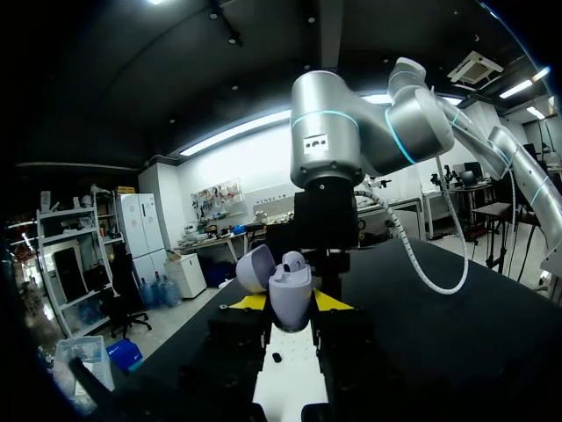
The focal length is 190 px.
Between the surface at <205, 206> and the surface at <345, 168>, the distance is 3.6m.
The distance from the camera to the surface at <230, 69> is 2.0m.
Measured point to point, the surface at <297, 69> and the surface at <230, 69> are 1.1m apart.
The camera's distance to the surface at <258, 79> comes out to 2.4m.
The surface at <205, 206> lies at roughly 3.4m from the camera.
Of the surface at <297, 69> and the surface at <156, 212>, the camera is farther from the surface at <156, 212>.
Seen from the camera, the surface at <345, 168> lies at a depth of 0.2m.
